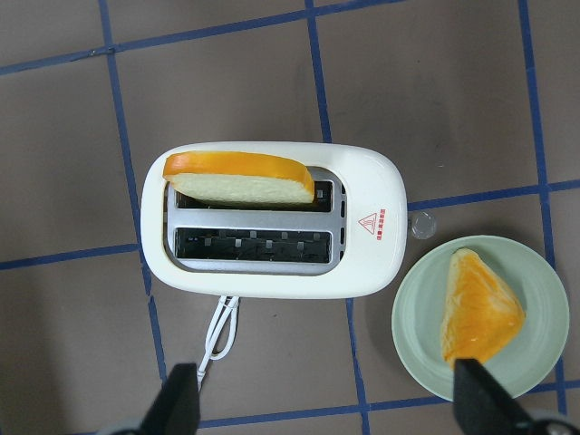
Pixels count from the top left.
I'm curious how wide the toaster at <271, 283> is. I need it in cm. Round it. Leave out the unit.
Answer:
13
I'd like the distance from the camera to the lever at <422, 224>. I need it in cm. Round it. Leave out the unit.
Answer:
35
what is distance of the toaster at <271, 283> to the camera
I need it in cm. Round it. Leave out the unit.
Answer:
34
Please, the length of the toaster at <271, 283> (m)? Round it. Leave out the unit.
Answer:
0.22
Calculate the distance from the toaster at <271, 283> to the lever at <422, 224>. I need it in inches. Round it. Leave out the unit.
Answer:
5
